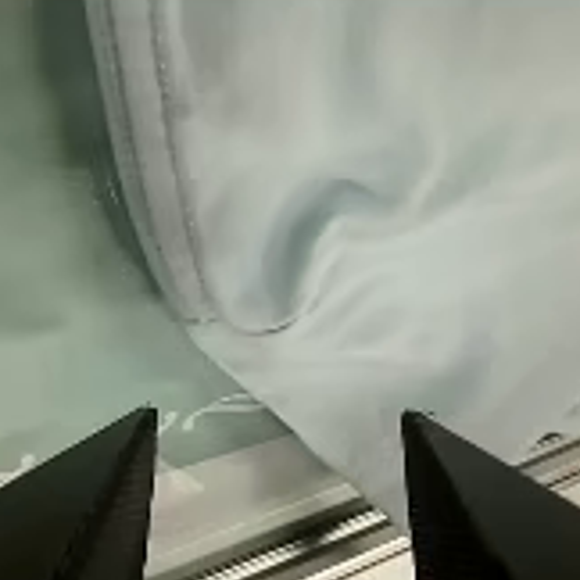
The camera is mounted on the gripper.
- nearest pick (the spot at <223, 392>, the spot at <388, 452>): the spot at <223, 392>
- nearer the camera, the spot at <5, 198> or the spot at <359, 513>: the spot at <5, 198>
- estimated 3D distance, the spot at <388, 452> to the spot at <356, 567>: 6.9 centimeters
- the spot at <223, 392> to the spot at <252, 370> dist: 1.0 centimeters
